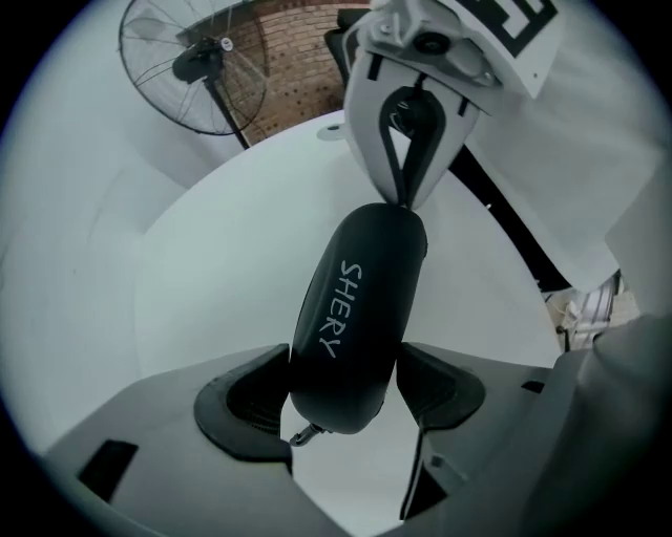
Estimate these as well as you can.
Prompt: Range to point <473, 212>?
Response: I'd estimate 155 millimetres.

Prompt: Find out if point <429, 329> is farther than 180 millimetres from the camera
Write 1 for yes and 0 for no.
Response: 0

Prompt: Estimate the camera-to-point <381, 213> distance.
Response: The camera is 108 millimetres from point <381, 213>.

